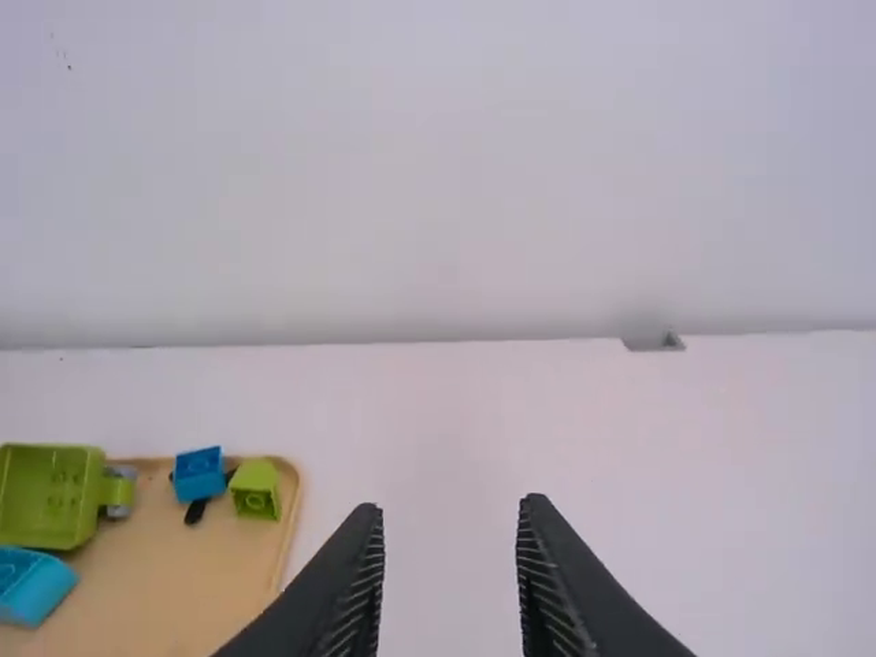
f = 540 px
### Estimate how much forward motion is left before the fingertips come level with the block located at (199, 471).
22.6 cm

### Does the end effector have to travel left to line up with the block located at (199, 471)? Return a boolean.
true

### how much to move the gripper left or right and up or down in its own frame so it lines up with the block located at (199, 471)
17.9 cm left, 18.2 cm down

